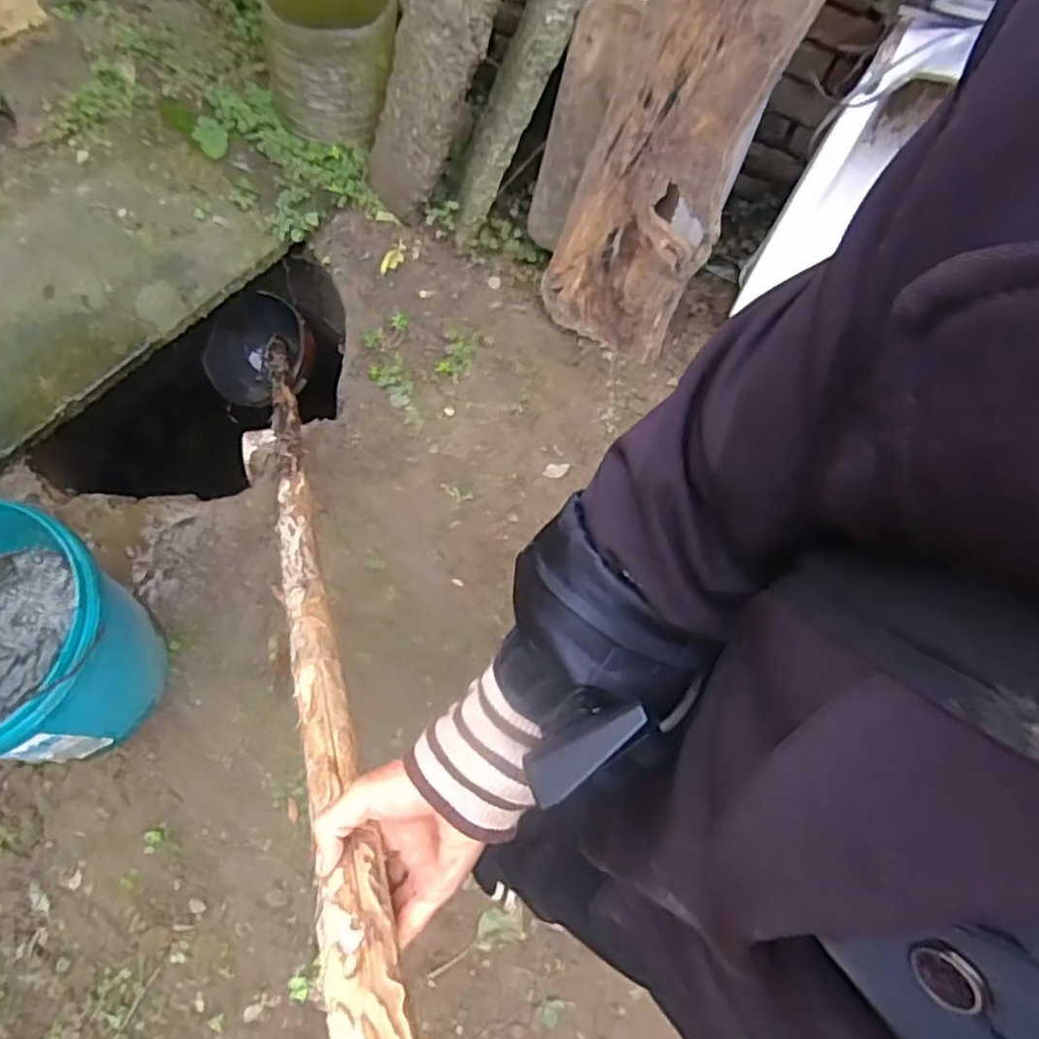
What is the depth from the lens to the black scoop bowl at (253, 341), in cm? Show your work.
Edges: (257, 290), (257, 409)
Physical span across the view ≈ 24.4 cm
Apparent span = 409 − 290 = 119 px
Focal length ≈ 730 px
Distance = focal length × physical span / apparent span = 730 × 24.4 / 119 = 149.7 cm
